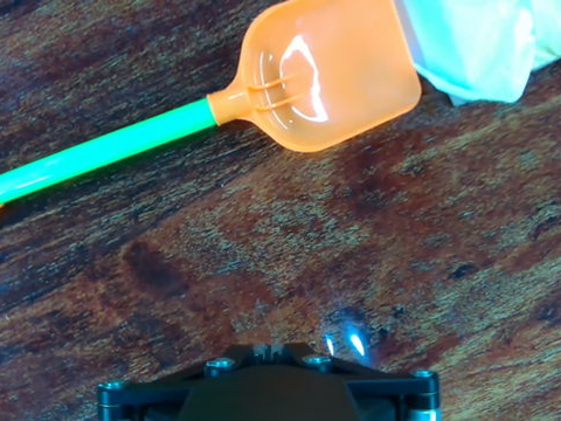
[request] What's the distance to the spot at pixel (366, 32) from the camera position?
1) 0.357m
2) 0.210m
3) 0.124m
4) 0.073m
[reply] 1
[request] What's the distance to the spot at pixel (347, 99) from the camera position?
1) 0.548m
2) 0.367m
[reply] 2
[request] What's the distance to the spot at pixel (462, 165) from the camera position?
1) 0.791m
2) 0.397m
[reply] 2
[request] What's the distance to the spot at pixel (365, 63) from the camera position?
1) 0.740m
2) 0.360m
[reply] 2
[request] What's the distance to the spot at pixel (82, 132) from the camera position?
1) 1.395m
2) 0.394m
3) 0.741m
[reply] 2
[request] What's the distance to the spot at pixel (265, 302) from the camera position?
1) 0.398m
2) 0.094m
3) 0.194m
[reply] 1
